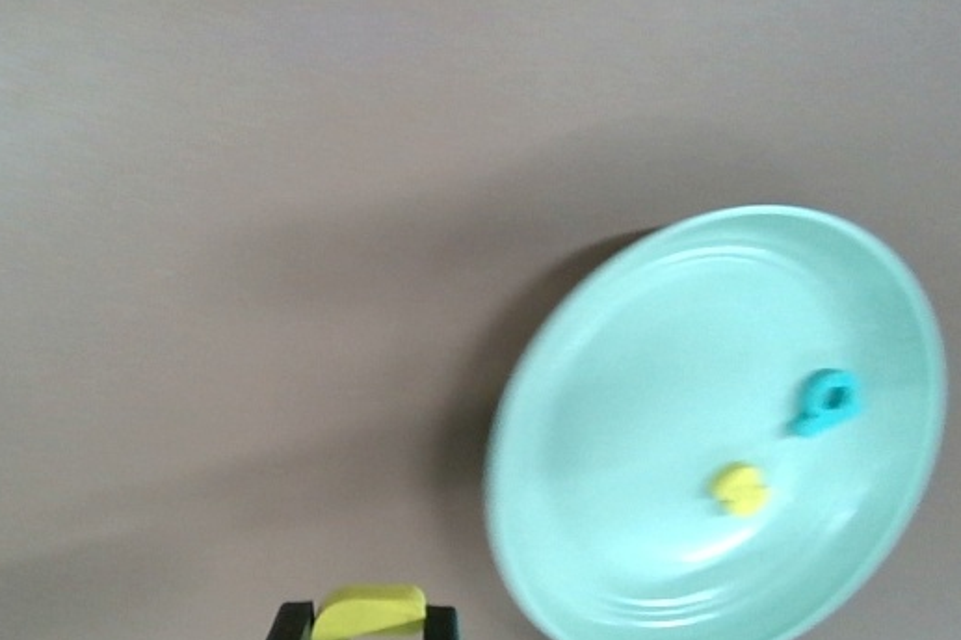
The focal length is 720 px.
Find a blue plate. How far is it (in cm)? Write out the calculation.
Pixel: (714, 447)
Opposite edges: (533, 621), (896, 258)
Size in the image = √((896 − 533)² + (621 − 258)²) = 513 px
Real size ≈ 19.7 cm
Depth = focal length × real size ÷ size in the image = 720 × 19.7 ÷ 513 = 27.6 cm
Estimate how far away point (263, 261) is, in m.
0.25
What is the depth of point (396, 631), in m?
0.14
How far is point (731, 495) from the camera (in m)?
0.31
